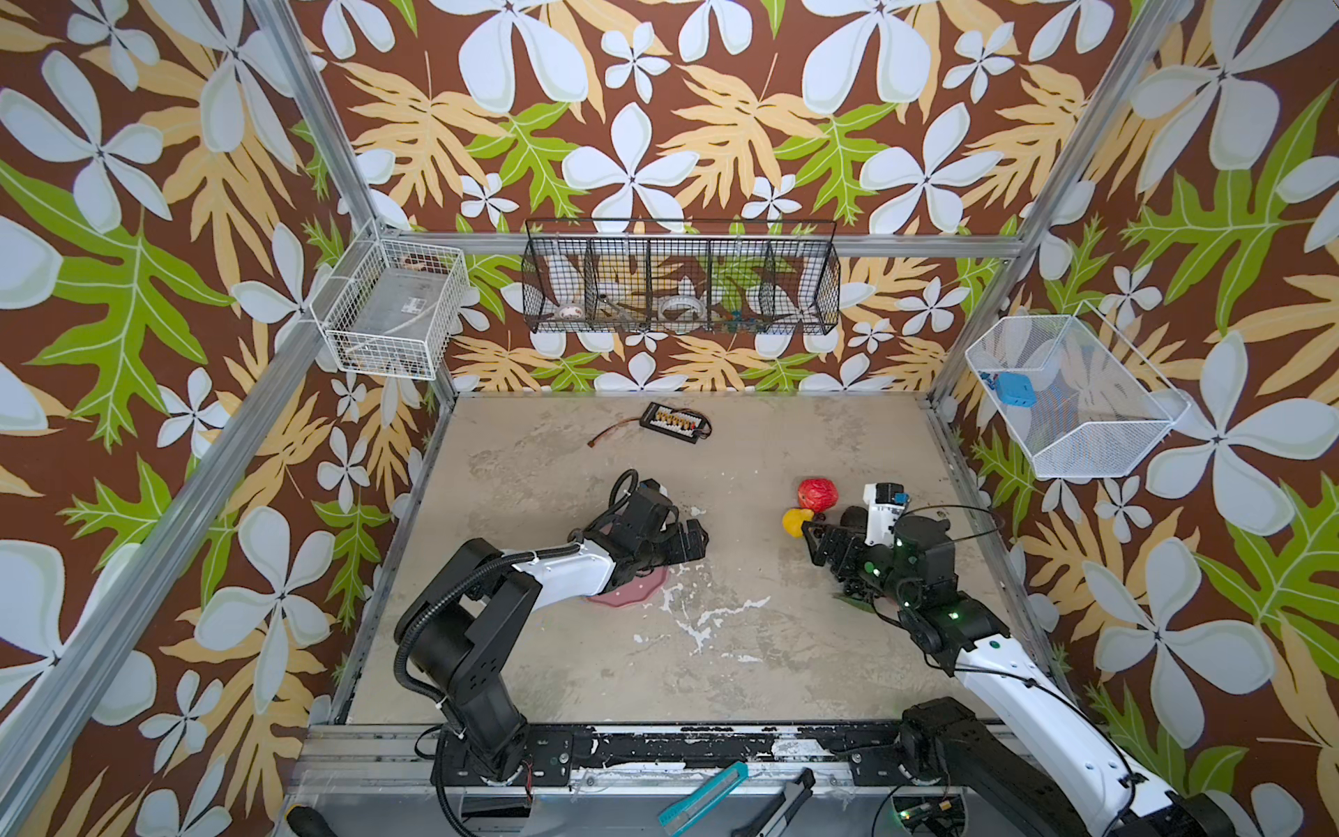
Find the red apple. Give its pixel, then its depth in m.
(820, 494), 0.981 m
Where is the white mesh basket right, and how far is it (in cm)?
(1099, 406), 79.4 cm
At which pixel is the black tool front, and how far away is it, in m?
(793, 795), 0.721 m
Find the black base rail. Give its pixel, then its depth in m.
(708, 753), 0.767 m
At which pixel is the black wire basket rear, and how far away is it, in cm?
(590, 275), 97.2 cm
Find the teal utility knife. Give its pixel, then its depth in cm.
(690, 808), 71.2 cm
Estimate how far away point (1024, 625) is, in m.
0.910
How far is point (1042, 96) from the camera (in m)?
0.782
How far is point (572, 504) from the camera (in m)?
1.036
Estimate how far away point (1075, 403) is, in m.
0.834
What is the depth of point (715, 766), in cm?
75.1
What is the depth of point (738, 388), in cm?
126.4
